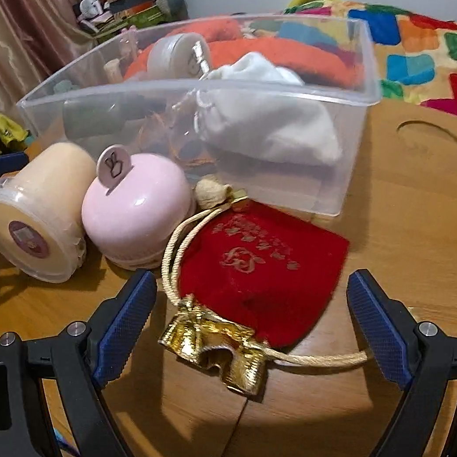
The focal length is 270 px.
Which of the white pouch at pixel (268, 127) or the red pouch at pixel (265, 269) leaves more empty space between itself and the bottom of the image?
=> the white pouch
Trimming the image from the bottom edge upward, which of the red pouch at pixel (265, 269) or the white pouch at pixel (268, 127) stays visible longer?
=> the white pouch
